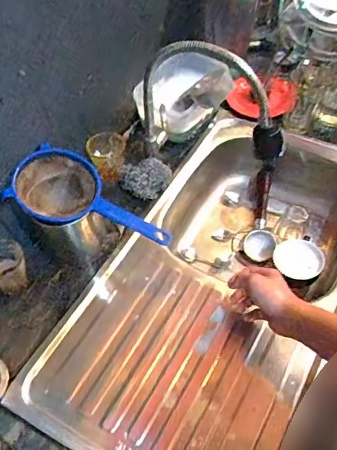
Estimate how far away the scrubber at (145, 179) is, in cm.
86.6
